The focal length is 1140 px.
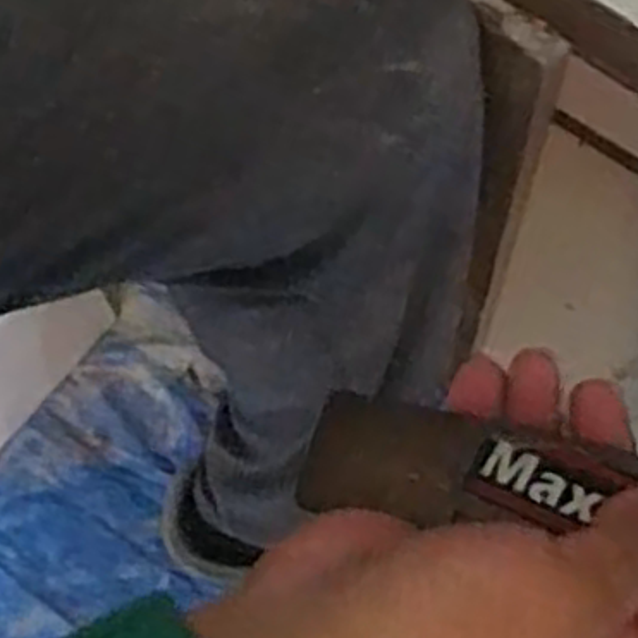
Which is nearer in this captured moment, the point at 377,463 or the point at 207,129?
the point at 377,463

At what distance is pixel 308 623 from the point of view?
0.271 m

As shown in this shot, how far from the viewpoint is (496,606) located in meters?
0.266

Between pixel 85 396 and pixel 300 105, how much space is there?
1.848ft

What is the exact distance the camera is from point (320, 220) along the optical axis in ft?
1.434

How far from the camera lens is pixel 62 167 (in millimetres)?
376

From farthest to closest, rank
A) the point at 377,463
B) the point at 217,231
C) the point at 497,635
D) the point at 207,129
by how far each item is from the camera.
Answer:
the point at 217,231, the point at 207,129, the point at 377,463, the point at 497,635

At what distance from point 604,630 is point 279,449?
36.7cm

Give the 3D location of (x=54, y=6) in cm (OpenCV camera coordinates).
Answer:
(-8.1, -9.6, 35.5)

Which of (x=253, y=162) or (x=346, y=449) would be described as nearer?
(x=346, y=449)

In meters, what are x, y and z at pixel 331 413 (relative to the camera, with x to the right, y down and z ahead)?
(0.004, 0.029, 0.352)

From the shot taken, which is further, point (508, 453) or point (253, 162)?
point (253, 162)

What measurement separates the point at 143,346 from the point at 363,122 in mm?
536

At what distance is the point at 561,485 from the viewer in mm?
340

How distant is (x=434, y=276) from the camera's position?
0.527 m

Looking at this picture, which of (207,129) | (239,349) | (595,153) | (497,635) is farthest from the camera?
(595,153)

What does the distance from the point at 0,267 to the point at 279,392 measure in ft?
0.655

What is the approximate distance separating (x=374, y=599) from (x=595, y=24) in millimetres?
265

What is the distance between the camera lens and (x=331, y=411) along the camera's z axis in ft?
1.156

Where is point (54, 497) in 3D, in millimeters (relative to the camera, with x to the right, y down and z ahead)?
(-193, 131, 854)

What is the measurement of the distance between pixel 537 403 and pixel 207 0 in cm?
16.4

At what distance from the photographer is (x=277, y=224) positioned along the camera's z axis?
1.407 ft

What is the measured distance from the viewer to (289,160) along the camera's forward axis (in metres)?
0.401
